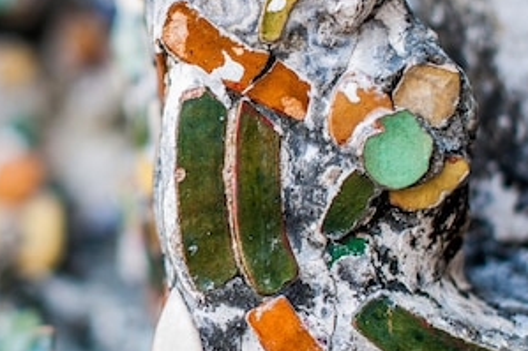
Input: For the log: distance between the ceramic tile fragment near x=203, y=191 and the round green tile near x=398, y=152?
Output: 2.8 in.
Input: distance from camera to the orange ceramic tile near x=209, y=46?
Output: 30.9 in.
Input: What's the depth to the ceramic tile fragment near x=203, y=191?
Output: 30.7 in.
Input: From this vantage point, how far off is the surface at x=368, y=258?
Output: 31.1 in.
